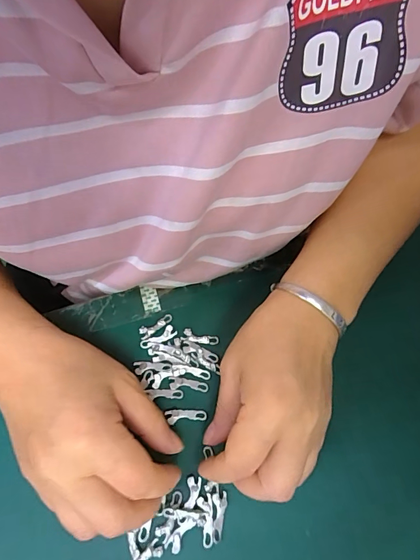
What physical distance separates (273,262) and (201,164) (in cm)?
14.9

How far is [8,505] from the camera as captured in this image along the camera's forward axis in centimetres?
24.7

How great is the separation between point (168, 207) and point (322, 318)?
11.5cm

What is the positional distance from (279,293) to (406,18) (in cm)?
15.1

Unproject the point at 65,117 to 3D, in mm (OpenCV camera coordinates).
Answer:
(-73, -82, 191)

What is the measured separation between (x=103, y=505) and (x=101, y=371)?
0.07m

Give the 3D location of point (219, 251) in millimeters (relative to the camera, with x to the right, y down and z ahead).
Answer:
(7, -20, 261)

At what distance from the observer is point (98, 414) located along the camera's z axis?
19.8 centimetres

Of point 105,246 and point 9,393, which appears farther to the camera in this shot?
point 105,246

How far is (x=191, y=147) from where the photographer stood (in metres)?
0.20

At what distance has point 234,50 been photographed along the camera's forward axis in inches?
6.71

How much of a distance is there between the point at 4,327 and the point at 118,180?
0.11 m

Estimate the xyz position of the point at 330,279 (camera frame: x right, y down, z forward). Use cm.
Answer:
(7.6, 0.0, 23.9)

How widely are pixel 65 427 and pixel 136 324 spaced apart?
0.371ft

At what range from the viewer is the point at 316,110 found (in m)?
0.19

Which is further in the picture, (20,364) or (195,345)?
(195,345)

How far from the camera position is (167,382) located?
277 millimetres

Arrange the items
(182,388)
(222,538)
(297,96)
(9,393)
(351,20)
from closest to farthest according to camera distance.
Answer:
1. (351,20)
2. (297,96)
3. (9,393)
4. (222,538)
5. (182,388)

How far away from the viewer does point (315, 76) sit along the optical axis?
174mm

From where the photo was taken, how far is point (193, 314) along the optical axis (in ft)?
0.99

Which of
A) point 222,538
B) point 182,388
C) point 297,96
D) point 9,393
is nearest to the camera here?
point 297,96

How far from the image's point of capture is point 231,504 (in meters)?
0.24
